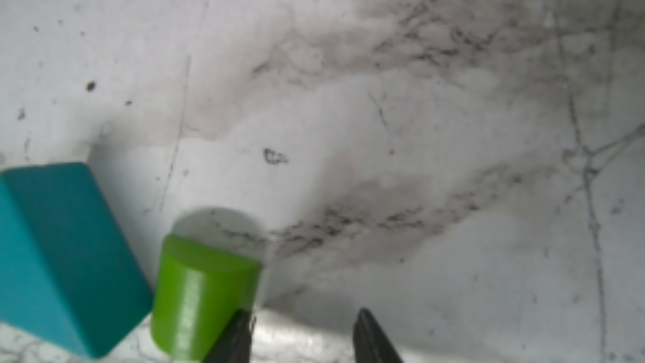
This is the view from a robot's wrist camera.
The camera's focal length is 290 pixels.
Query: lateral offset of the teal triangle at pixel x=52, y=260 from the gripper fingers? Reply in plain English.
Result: It comes to 74 mm left.
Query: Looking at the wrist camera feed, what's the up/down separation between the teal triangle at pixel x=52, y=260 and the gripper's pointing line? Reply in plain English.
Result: Roughly 29 mm up.
